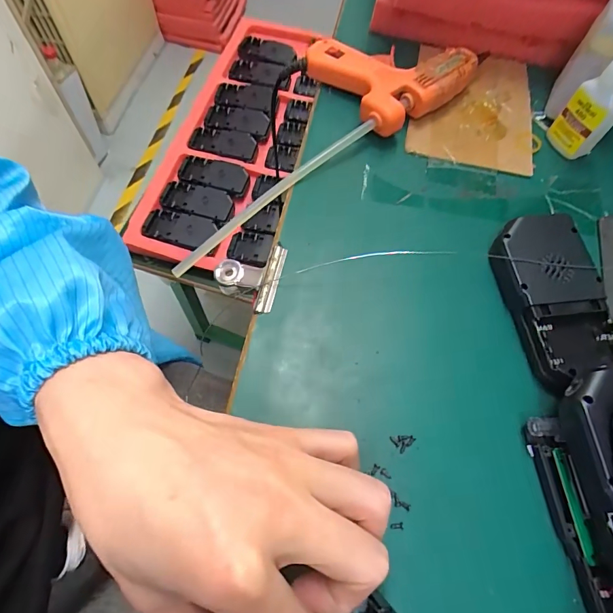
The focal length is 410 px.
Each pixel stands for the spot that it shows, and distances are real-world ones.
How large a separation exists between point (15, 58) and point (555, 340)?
44.17 inches

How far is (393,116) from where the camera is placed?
12.32 inches

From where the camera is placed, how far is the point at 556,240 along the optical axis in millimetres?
273

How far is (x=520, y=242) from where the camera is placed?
27.0cm

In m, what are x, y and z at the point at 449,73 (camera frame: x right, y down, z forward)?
(0.115, -0.187, 0.327)

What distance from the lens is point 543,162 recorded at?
1.093 ft

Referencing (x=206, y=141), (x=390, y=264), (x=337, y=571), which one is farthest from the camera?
(x=206, y=141)

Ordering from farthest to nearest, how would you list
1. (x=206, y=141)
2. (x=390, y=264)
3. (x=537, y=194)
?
(x=206, y=141)
(x=537, y=194)
(x=390, y=264)

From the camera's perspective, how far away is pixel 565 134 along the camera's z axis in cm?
32.6

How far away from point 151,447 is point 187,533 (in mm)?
38

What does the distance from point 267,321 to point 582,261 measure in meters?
0.209

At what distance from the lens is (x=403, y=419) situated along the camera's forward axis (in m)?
0.236

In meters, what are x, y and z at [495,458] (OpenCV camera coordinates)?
(0.107, 0.086, 0.231)

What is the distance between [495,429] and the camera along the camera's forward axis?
236 millimetres

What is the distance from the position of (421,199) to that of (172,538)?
26.9cm

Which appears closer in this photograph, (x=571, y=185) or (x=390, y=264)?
(x=390, y=264)

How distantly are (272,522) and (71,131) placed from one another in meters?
1.164

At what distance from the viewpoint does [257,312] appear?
0.261 m

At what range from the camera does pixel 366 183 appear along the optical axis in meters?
0.314

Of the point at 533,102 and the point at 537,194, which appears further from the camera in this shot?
the point at 533,102

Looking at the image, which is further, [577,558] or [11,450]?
[11,450]

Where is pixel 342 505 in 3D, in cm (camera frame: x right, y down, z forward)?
(1.5, 8.3, 17.1)

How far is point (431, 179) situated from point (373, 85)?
0.293 feet
